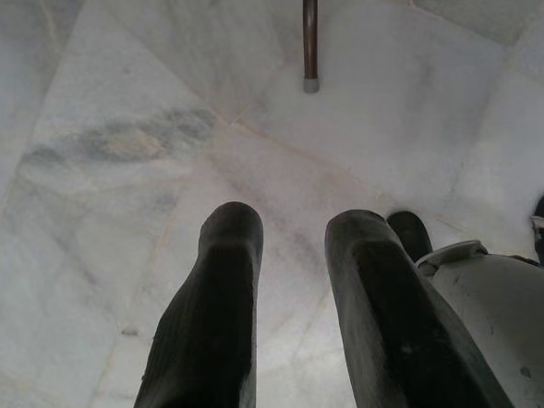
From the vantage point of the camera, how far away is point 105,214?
0.677m

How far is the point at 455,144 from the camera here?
1.933ft

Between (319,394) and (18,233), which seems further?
(18,233)

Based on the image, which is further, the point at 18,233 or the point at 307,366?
the point at 18,233

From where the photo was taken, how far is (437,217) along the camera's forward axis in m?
0.597

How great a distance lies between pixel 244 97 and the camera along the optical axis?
0.629 metres

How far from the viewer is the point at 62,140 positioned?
0.684 meters

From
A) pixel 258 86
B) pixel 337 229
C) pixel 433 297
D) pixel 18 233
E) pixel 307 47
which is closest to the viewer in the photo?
pixel 433 297

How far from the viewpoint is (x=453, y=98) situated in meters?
0.587

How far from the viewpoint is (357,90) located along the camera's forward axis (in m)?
0.603

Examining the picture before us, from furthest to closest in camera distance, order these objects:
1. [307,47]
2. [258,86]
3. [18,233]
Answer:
[18,233]
[258,86]
[307,47]

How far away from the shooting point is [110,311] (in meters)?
0.685

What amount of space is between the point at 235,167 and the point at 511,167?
0.433 metres

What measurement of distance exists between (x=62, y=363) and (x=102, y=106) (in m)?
0.487

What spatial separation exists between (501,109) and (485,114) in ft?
0.077

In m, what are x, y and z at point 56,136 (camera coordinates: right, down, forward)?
(-0.396, -0.125, 0.685)

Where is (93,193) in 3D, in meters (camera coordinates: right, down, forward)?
(-0.324, -0.019, 0.678)

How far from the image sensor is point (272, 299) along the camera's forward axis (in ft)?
2.099

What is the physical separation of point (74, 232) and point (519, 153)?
763 millimetres

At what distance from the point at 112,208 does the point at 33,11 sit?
1.285 ft

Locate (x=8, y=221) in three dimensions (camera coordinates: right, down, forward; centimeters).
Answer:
(-50.2, 3.3, 70.7)

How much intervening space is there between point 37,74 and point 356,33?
0.576 metres

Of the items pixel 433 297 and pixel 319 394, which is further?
pixel 319 394
